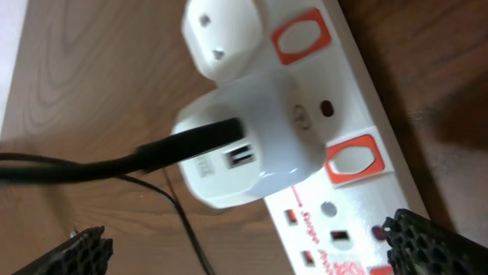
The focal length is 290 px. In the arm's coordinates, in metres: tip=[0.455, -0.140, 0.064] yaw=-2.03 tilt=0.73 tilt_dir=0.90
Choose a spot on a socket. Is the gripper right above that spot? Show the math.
Socket: at (371, 211)
Spot straight below the gripper: (307, 192)
Error right in the image ≈ 0.027 m
Error up in the image ≈ -0.001 m
Image right, in the arm's axes = (cos(yaw), sin(yaw)) = (cos(-2.03), sin(-2.03)) = (-0.443, -0.896)
Image up, in the arm's axes = (-sin(yaw), cos(yaw)) = (0.896, -0.443)
Move = error right × image right + error up × image up = 0.027 × (-0.443, -0.896) + (-0.001) × (0.896, -0.443) = (-0.013, -0.024) m
Goal = tip + move = (0.455, -0.140) + (-0.013, -0.024) = (0.442, -0.164) m
Distance to move = √((-0.013)² + (-0.024)²) = 0.027 m
Lined up (within 0.02 m)? 0.027 ≥ 0.02, so no
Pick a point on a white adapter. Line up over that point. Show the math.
White adapter: at (239, 148)
Spot straight below the gripper: (307, 192)
Error right in the image ≈ -0.012 m
Error up in the image ≈ 0.026 m
Image right, in the arm's axes = (cos(yaw), sin(yaw)) = (cos(-2.03), sin(-2.03)) = (-0.443, -0.896)
Image up, in the arm's axes = (-sin(yaw), cos(yaw)) = (0.896, -0.443)
Move = error right × image right + error up × image up = -0.012 × (-0.443, -0.896) + 0.026 × (0.896, -0.443) = (0.029, -0.001) m
Goal = tip + move = (0.455, -0.140) + (0.029, -0.001) = (0.484, -0.141) m
Distance to move = √(0.029² + (-0.001)²) = 0.029 m
Already lined up (within 0.02 m)? 0.029 ≥ 0.02, so no
